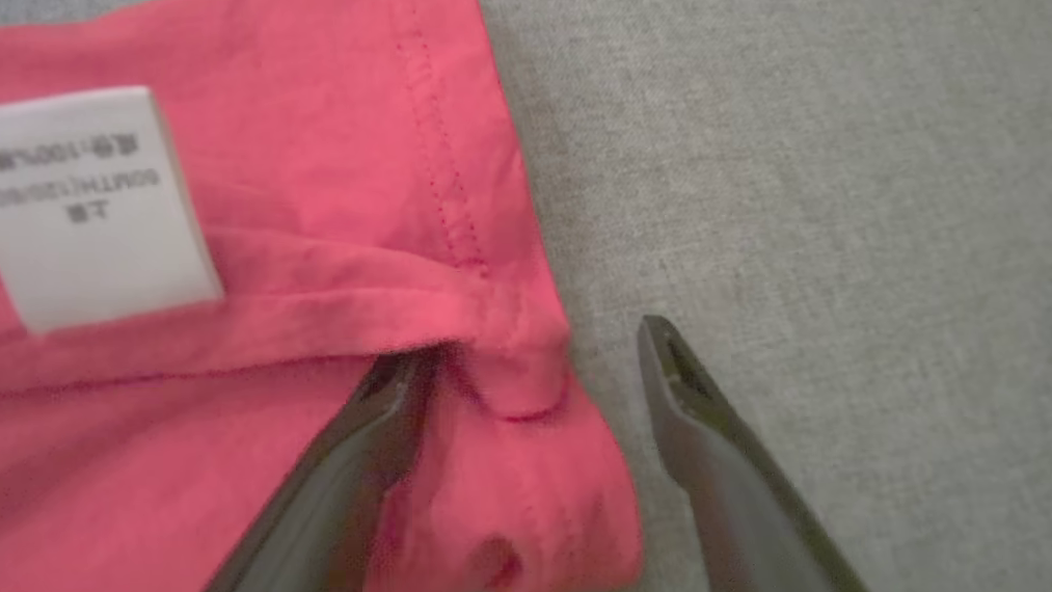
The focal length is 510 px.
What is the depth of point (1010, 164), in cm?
12.1
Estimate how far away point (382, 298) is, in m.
0.09
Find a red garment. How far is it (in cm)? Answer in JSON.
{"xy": [83, 450], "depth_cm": 8.7}
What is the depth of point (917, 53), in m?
0.13
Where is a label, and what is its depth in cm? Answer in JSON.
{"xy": [64, 156], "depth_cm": 6.7}
